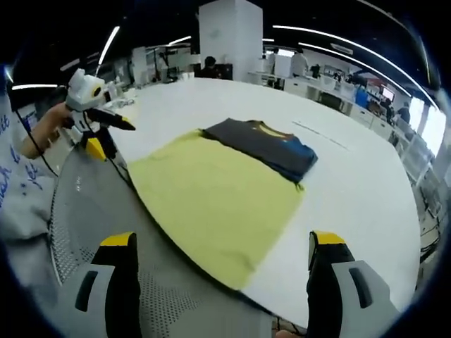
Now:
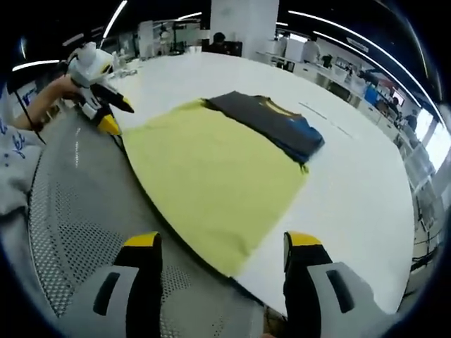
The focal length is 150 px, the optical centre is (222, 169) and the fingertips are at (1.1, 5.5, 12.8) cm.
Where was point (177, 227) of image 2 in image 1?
[186, 250]
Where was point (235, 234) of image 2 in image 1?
[239, 252]
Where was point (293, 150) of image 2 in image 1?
[287, 170]
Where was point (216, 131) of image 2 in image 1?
[214, 159]
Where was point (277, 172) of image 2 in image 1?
[274, 193]
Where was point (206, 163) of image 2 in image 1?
[208, 190]
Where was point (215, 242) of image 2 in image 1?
[221, 261]
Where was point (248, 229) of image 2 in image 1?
[251, 247]
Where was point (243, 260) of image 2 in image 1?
[249, 274]
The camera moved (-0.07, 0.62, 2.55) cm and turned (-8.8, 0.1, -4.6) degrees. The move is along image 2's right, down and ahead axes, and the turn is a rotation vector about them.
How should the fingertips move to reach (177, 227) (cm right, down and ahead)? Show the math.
In image 1: (186, 250)
Lens distortion: too large to triangulate
Estimated depth ≈ 18.6 cm
Right of the camera ≈ -6.2 cm
Down from the camera ≈ 8.0 cm
Offset = (right, down, depth) - fingertips = (-6.2, 8.0, 18.6) - (1.1, 5.5, 12.8) = (-7.3, 2.5, 5.8) cm
Is that point where the fingertips would close? no
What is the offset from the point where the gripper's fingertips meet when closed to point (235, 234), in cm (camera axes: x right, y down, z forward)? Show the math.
In image 1: (239, 252)
Lens distortion: too large to triangulate
Estimated depth ≈ 18.4 cm
Right of the camera ≈ 1.6 cm
Down from the camera ≈ 8.7 cm
Offset = (right, down, depth) - fingertips = (1.6, 8.7, 18.4) - (1.1, 5.5, 12.8) = (0.5, 3.2, 5.6) cm
Is that point where the fingertips would close? no
